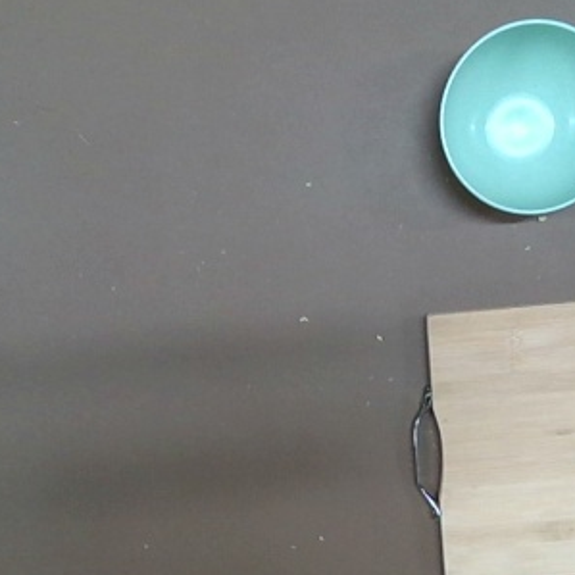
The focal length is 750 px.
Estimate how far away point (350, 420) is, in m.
0.627
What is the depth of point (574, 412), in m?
0.615
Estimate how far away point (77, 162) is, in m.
0.591
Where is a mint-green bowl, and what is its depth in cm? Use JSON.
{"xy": [533, 102], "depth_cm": 56.3}
